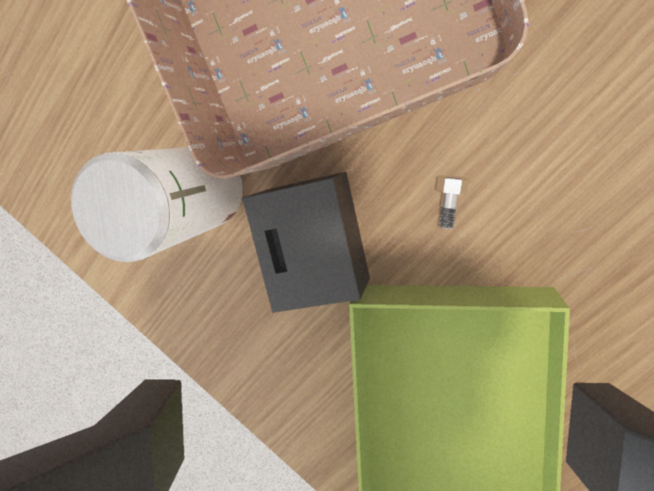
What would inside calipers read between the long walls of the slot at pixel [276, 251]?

0.010 m

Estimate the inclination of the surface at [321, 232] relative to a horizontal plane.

0 deg

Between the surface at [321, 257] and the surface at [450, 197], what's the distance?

0.102 m

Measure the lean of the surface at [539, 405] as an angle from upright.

90 deg

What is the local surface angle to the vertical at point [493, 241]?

90 deg

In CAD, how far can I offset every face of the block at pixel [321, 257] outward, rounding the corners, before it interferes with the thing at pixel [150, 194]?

0.018 m

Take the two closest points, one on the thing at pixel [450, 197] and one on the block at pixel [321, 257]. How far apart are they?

0.060 m

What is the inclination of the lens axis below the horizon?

72 deg

